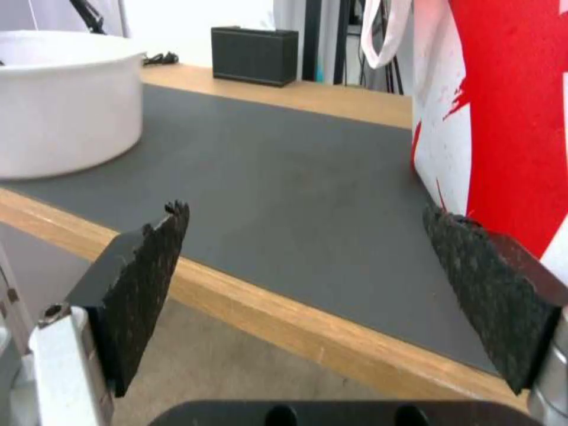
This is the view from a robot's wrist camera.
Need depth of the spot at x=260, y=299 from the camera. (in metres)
0.22 metres.
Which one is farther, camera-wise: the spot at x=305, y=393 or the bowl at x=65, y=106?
The spot at x=305, y=393.
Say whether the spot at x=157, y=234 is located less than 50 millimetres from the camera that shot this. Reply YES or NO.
NO.
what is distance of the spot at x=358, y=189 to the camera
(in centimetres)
34 centimetres.
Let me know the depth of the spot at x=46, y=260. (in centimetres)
105 centimetres.
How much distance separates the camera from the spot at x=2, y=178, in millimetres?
338 millimetres.
